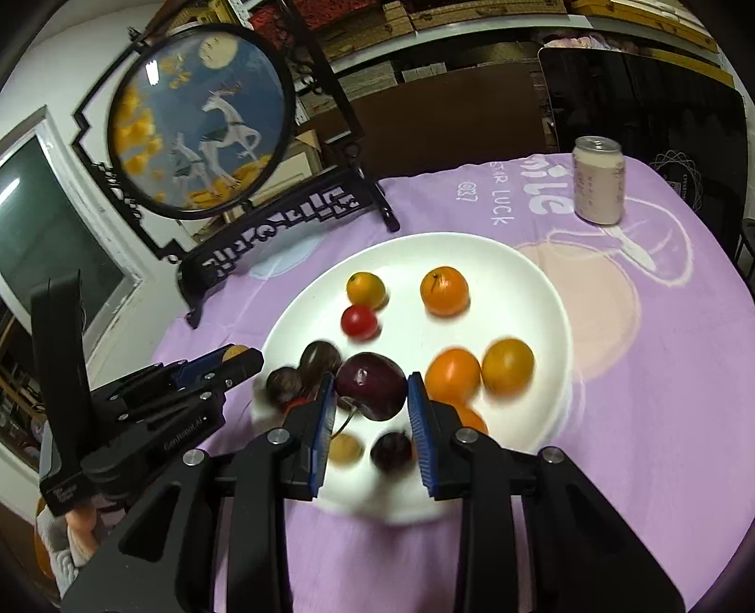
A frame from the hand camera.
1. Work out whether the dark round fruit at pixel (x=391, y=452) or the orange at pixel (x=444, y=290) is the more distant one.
The orange
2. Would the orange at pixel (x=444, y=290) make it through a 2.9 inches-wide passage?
Yes
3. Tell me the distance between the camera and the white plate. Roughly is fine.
8 inches
